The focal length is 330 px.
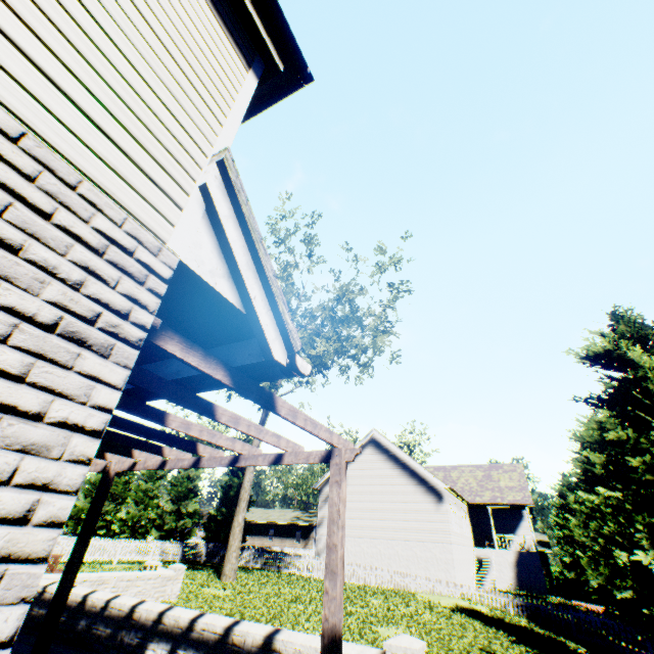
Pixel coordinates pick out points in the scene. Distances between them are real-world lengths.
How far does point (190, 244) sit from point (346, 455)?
316cm

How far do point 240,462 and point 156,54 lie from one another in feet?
15.5

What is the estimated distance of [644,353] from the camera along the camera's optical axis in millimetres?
11383

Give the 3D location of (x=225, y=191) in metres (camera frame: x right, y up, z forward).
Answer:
(-0.80, 1.07, 2.58)

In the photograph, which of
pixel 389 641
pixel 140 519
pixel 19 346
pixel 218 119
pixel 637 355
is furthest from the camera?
pixel 140 519

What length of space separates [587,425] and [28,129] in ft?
70.0

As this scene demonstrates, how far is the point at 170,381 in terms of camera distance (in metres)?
3.14

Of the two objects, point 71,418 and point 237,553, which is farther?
point 237,553

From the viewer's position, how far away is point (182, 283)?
2.37m

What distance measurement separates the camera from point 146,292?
1888 mm

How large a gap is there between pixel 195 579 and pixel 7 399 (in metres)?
21.1

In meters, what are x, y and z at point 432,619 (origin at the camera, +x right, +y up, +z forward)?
(4.33, -11.99, 13.39)

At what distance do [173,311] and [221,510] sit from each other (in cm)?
3663

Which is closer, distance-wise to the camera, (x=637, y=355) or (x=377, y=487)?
(x=637, y=355)

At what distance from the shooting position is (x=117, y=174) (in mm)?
1875

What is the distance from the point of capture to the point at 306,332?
27.8 meters

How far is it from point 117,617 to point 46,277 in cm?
818

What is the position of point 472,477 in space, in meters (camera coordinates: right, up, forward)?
(15.15, -15.69, 34.03)

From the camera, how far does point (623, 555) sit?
16.7m

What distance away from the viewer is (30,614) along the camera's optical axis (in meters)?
7.44

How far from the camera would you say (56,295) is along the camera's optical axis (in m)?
1.47

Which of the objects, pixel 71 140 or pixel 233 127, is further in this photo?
pixel 233 127

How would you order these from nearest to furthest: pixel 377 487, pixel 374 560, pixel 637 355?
pixel 637 355
pixel 374 560
pixel 377 487
